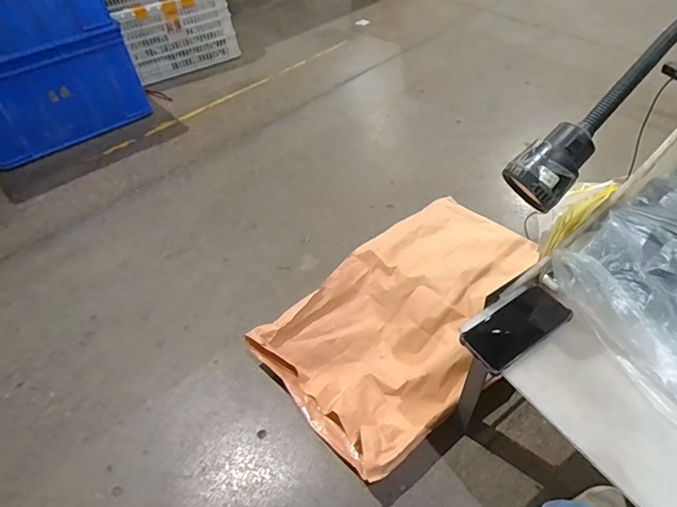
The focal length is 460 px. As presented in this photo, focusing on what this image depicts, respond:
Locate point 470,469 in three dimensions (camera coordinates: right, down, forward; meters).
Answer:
(0.263, 0.427, 0.887)

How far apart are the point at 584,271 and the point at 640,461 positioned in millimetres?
236

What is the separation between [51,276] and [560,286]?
135.2cm

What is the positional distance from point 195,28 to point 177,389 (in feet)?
5.160

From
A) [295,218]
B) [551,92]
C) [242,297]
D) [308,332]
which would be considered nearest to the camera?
[308,332]

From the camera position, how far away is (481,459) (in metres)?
0.893

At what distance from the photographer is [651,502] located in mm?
477

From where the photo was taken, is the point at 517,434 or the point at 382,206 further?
the point at 382,206

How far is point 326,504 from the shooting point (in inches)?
34.59

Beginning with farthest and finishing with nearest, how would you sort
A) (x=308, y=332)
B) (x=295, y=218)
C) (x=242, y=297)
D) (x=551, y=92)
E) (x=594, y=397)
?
(x=551, y=92) → (x=295, y=218) → (x=242, y=297) → (x=308, y=332) → (x=594, y=397)

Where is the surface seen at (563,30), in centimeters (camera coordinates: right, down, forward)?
(100.6, -99.4, 195.5)

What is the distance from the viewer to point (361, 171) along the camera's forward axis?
1.549 metres

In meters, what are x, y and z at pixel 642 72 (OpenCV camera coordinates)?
(0.362, -0.215, 0.510)

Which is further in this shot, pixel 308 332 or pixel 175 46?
pixel 175 46

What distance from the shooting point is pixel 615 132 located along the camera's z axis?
1165mm

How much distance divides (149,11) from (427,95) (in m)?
1.178

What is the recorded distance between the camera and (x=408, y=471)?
0.890 m

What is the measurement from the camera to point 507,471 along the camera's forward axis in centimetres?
87.2

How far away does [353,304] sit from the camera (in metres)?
1.100

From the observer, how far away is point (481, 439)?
2.996 feet

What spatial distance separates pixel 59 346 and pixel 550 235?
114.7cm

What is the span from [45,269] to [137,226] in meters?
0.281

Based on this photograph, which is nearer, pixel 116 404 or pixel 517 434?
pixel 517 434
